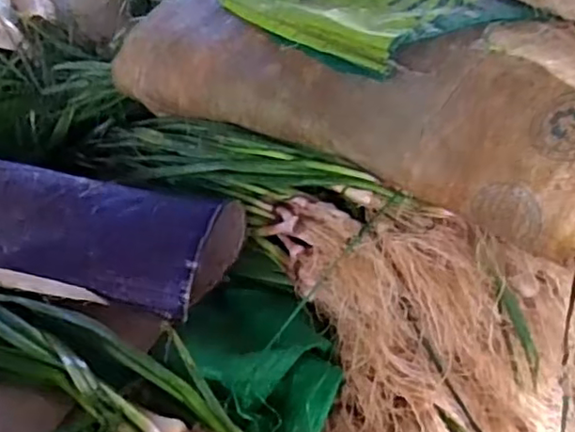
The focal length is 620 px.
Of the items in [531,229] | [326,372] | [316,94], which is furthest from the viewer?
[316,94]

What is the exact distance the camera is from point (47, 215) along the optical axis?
0.59m

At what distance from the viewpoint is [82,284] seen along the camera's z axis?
53.9 cm

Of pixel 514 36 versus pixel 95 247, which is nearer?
pixel 514 36

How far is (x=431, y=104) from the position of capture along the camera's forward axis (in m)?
0.48

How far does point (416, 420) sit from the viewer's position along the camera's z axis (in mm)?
475

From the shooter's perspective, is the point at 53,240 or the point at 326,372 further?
the point at 53,240

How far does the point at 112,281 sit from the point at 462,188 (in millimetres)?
299

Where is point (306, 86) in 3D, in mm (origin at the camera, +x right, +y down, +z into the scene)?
(17, -114, 549)

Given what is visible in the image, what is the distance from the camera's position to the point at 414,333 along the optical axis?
1.652 feet

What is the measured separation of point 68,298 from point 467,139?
1.190ft

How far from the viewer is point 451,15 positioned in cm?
51.0

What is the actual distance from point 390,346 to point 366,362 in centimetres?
2.3

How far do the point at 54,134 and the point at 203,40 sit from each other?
0.31m

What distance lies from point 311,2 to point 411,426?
395 millimetres

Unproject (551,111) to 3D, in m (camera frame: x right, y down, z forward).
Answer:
(0.184, -0.072, 0.424)

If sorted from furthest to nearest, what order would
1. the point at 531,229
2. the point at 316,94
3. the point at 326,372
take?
the point at 316,94, the point at 326,372, the point at 531,229

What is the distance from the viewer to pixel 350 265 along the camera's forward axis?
518mm

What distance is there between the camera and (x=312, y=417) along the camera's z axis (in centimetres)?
46.1

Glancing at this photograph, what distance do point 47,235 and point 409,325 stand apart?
0.34 metres

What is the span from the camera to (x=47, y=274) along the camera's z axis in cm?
55.0

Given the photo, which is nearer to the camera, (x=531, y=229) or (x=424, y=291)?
(x=531, y=229)

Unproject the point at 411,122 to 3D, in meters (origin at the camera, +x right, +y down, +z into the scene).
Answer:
(0.098, -0.073, 0.482)
